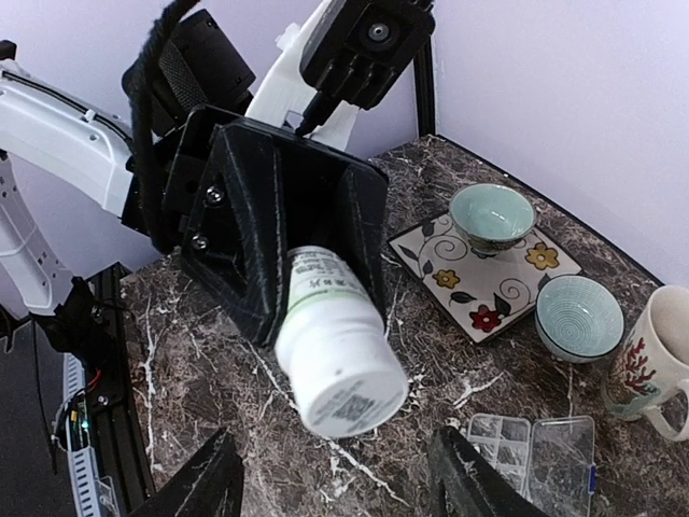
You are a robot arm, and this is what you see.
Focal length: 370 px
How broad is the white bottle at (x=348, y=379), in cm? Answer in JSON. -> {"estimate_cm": 2.7}
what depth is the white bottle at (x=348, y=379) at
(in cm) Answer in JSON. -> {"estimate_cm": 7.2}
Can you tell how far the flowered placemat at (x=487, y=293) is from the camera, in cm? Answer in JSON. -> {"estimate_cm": 44.1}
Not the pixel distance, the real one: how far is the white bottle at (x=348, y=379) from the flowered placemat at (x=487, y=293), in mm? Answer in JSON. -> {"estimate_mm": 416}
